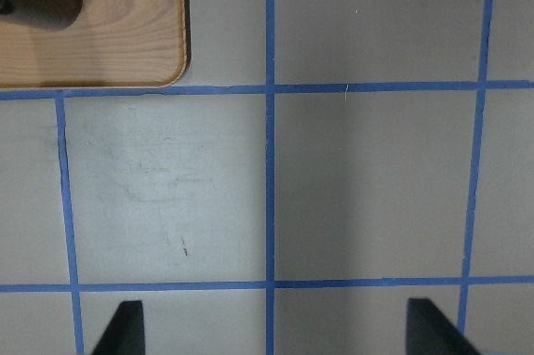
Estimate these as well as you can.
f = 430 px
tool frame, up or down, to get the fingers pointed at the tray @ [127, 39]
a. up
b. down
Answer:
a
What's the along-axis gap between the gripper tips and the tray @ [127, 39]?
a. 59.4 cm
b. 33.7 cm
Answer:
b
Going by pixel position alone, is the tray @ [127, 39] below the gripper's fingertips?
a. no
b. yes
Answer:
a
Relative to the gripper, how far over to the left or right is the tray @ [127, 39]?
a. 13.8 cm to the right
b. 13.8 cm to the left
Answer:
b
